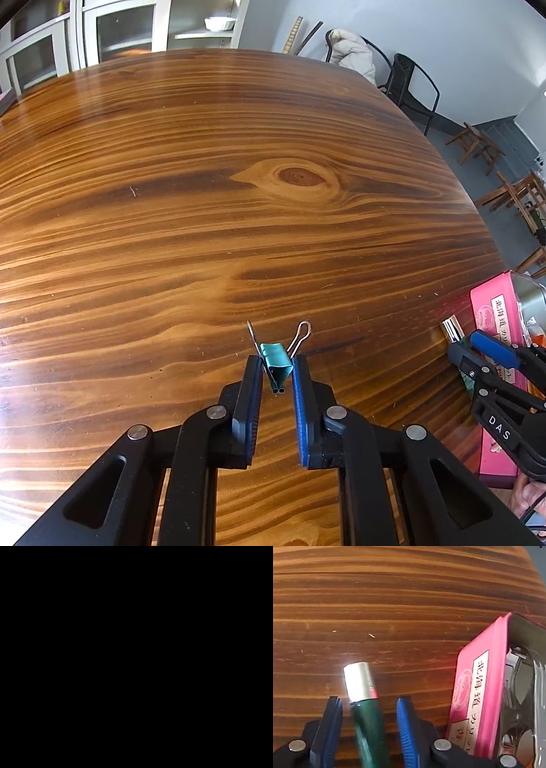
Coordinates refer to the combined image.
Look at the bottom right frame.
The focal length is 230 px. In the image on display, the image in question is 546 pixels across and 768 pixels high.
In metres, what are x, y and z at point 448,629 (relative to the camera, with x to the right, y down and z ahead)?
(0.032, -0.022, 0.178)

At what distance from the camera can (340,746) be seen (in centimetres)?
12.6

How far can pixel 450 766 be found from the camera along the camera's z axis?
0.07 m

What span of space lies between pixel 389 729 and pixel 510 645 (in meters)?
0.10

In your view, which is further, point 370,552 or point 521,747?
point 370,552

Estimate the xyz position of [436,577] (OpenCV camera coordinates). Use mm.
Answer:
(27, -73, 197)

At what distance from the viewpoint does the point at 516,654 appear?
0.15 metres

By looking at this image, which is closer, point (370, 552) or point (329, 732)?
point (329, 732)

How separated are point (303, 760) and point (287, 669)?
81 millimetres

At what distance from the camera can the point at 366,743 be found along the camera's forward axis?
10.8 centimetres

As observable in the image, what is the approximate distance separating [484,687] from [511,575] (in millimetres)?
182

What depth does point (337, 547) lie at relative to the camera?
0.587ft

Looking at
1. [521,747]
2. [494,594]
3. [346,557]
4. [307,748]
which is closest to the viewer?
[307,748]

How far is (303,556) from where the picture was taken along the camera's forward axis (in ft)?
0.54

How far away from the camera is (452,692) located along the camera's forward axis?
0.16 metres

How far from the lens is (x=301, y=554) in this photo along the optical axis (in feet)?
0.54

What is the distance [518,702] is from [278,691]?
0.16 m

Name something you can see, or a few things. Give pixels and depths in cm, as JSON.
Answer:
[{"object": "green tube", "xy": [373, 746], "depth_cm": 10.7}, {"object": "pink tin", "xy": [477, 688], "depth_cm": 12.4}, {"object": "wooden table", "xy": [337, 560], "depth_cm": 17.3}]
